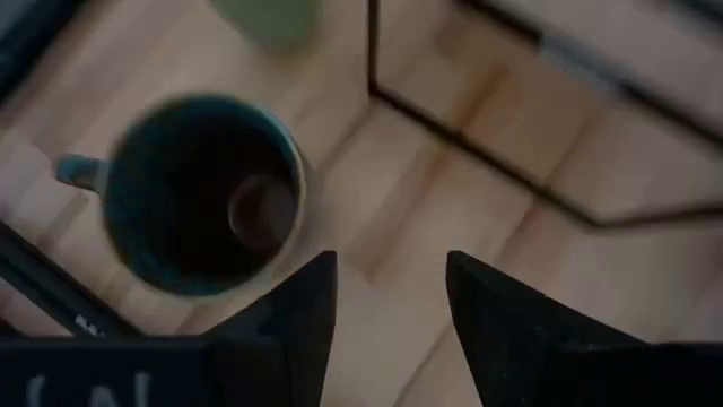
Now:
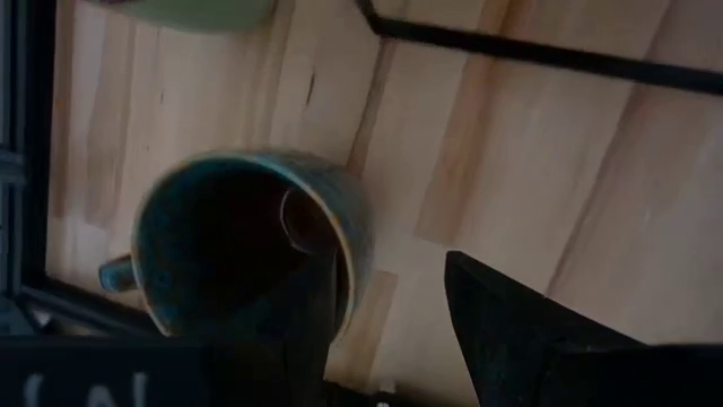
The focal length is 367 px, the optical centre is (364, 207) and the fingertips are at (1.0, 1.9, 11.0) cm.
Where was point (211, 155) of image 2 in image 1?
[232, 95]
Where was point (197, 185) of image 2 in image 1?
[203, 120]
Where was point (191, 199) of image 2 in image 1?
[195, 131]
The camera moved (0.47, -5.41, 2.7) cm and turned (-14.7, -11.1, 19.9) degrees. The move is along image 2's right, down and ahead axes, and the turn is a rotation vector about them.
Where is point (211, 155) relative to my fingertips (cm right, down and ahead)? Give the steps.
Same point in image 1: (232, 95)
Lens distortion: small
With the camera's turn undone = (232, 95) rotated by (14.7, 11.1, -19.9) degrees = (251, 38)
Shift in y = 38 - 155 = -117 px
Pixels from centre = 38 - 207 = -169 px
Depth = (focal length * move down - pixels from centre * move ahead) / shift = (367 * (-5.41) - (-169) * 2.7) / (-117) = (-1985.47 - (-456.3)) / (-117) = -1529.17 / (-117) = 13.1 cm
Right of the camera = (x - centre x) * depth / focal length = (211 - 364) * 13.1 / 367 = -5.5 cm
Down from the camera = (y - centre y) * depth / focal length = (155 - 207) * 13.1 / 367 = -1.9 cm
From the fingertips = (right, down, depth) - fingertips = (-5.5, -1.9, 13.1) - (1.0, 1.9, 11.0) = (-6.5, -3.8, 2.1) cm
Between the fingers? no
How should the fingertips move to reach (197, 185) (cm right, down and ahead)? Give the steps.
Same point in image 1: (203, 120)
Lens distortion: small
With the camera's turn undone = (203, 120) rotated by (14.7, 11.1, -19.9) degrees = (237, 75)
Shift in y = 75 - 185 = -110 px
Pixels from centre = 75 - 207 = -132 px
Depth = (focal length * move down - pixels from centre * move ahead) / shift = (367 * (-5.41) - (-132) * 2.7) / (-110) = (-1985.47 - (-356.4)) / (-110) = -1629.07 / (-110) = 14.8 cm
Right of the camera = (x - centre x) * depth / focal length = (197 - 364) * 14.8 / 367 = -6.7 cm
Down from the camera = (y - centre y) * depth / focal length = (185 - 207) * 14.8 / 367 = -0.9 cm
From the fingertips = (right, down, depth) - fingertips = (-6.7, -0.9, 14.8) - (1.0, 1.9, 11.0) = (-7.7, -2.8, 3.8) cm
Between the fingers? no
